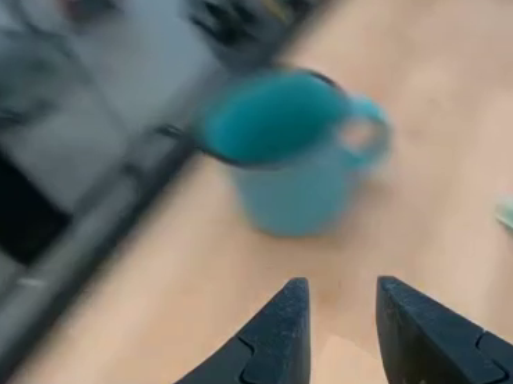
the mug seen at (273, 126) width across (cm)	12.4
the handle seen at (369, 154) distance from the mug seen at (273, 126) (cm)	8.6
